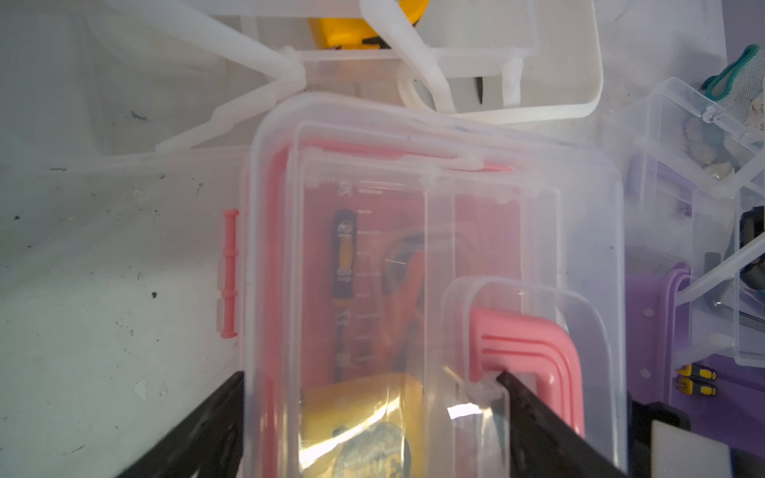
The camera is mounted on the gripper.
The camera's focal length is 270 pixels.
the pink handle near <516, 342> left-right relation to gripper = right
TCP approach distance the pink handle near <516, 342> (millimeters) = 6
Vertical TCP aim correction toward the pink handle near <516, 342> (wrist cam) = up
